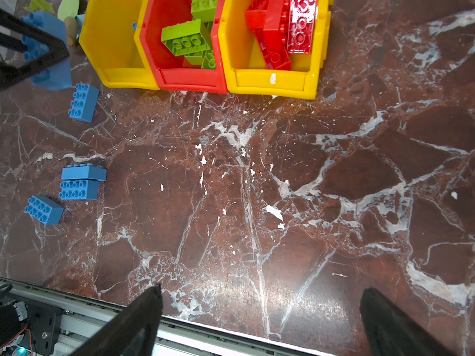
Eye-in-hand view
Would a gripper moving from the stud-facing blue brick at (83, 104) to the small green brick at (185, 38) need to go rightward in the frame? yes
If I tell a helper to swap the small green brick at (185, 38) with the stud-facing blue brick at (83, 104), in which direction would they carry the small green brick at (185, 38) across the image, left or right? left
